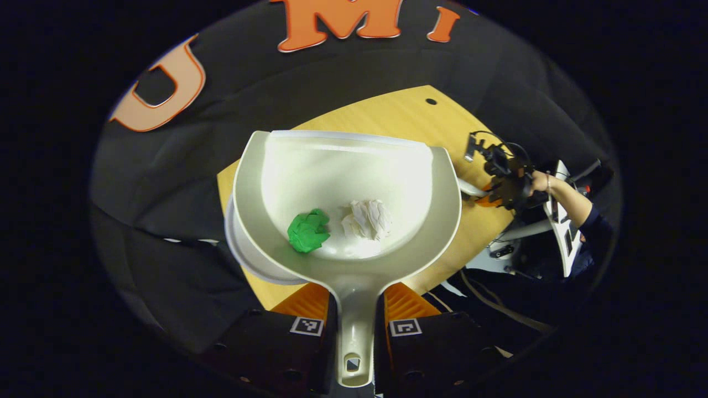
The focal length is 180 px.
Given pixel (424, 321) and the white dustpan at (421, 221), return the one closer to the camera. Pixel (424, 321)
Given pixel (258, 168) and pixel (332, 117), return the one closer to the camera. Pixel (258, 168)
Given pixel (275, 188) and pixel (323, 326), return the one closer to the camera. Pixel (323, 326)
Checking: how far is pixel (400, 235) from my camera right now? 155 millimetres
